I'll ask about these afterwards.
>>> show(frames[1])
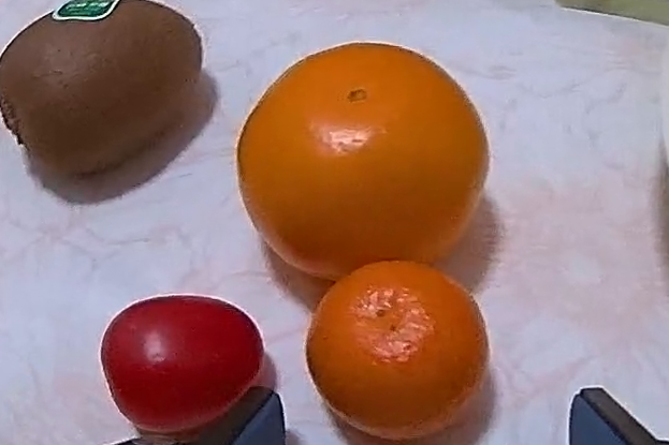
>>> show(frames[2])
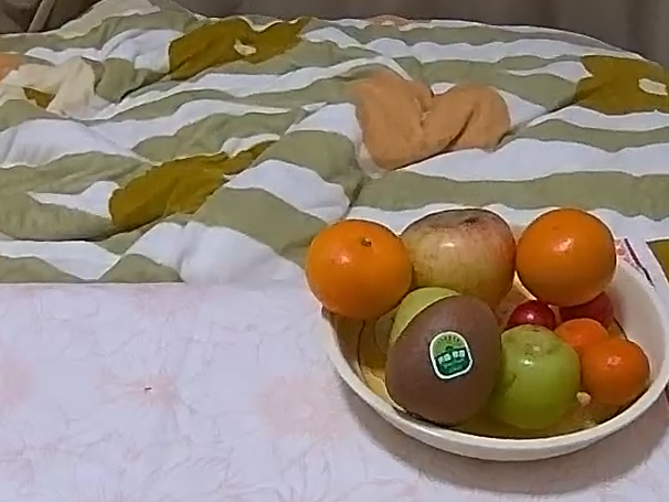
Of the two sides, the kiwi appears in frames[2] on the right.
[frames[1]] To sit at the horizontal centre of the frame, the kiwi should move right.
